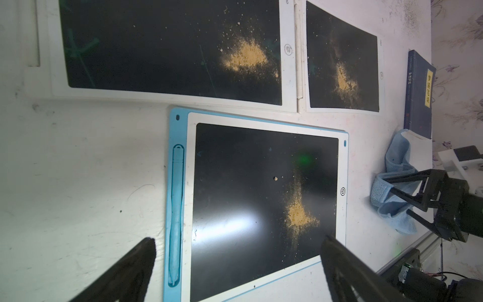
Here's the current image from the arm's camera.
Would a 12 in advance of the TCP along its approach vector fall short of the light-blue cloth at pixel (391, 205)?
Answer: No.
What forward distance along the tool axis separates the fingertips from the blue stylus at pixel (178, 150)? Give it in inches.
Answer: 3.3 in forward.
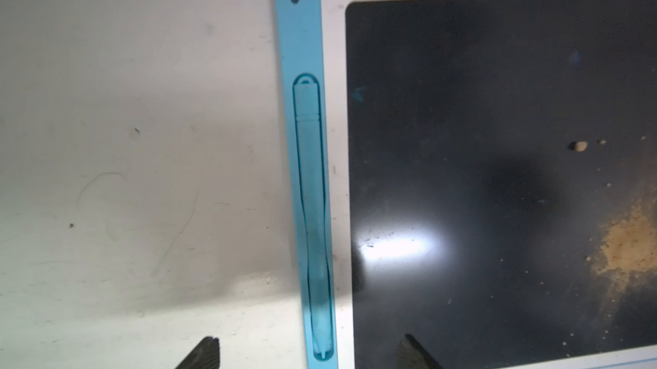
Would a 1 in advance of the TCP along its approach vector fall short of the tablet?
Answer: Yes.
